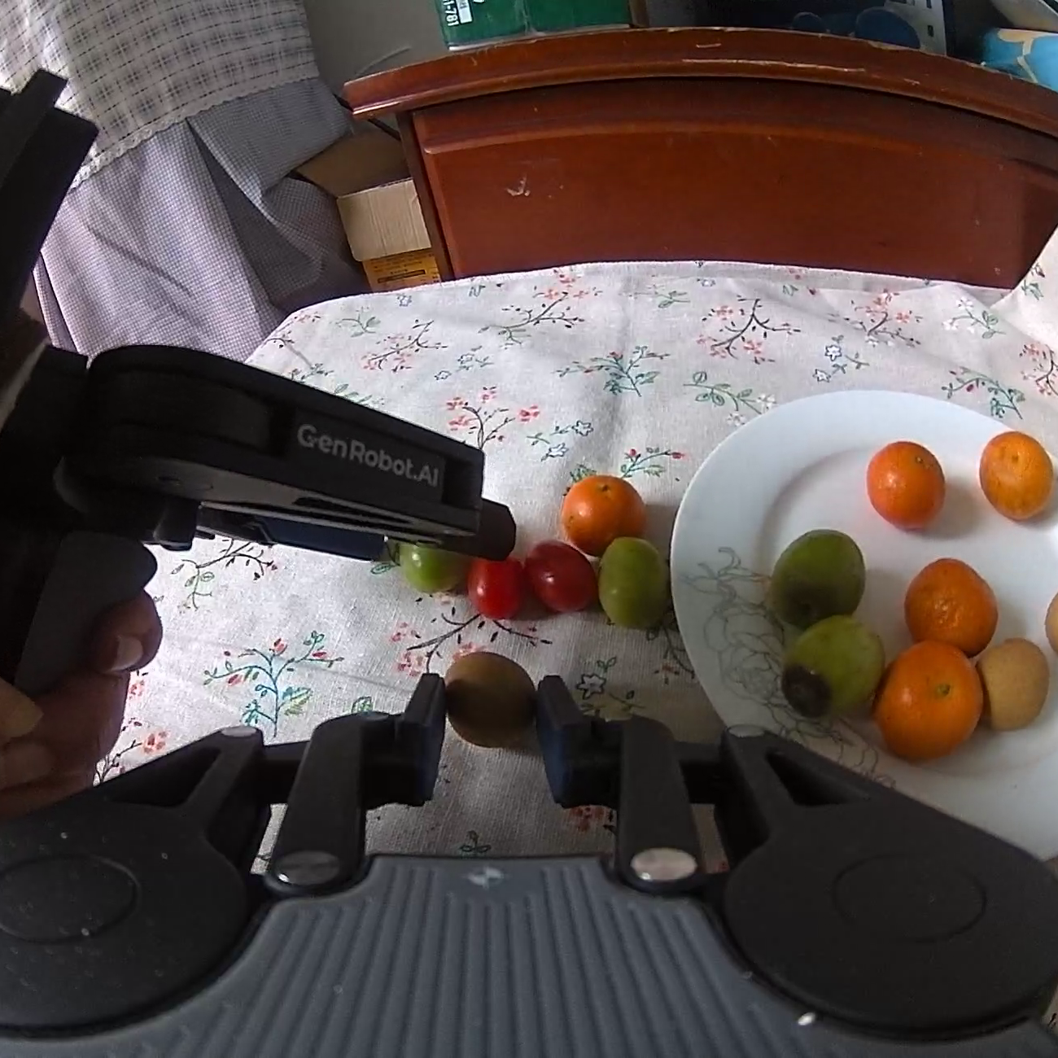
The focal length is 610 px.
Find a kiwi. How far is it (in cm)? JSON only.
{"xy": [490, 698], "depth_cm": 13.2}
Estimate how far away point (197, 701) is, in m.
0.211
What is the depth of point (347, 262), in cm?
55.6
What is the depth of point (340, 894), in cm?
5.4
